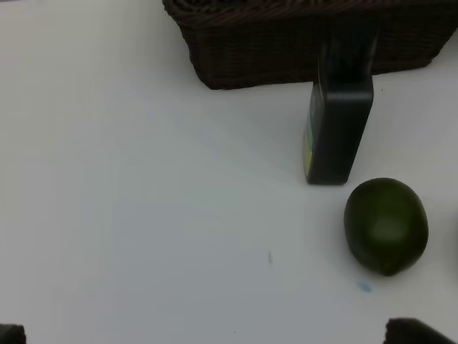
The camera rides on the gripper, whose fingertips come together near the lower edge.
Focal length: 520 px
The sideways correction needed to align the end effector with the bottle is 4 in right.
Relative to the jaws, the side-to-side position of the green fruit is 5 in right.
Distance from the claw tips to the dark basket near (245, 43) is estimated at 15 in.
